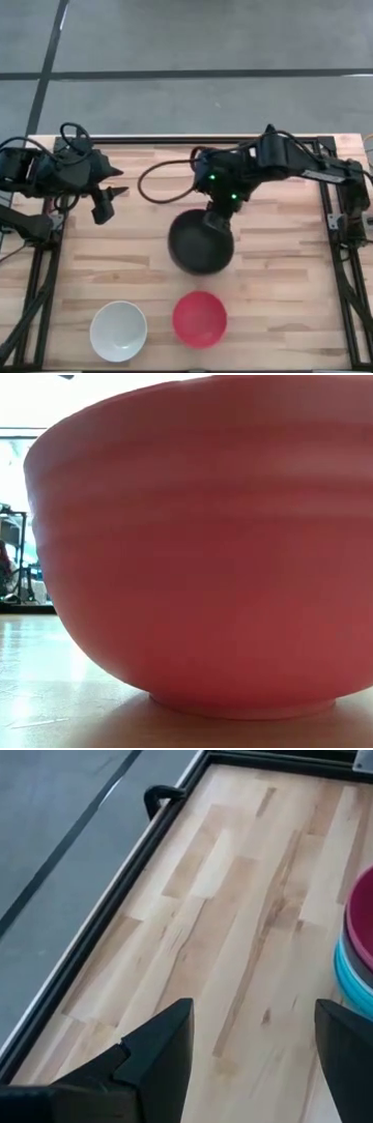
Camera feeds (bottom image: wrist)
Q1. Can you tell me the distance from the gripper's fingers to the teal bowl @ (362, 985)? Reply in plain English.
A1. Measured at the fingertips, my distance to the teal bowl @ (362, 985) is 0.26 m.

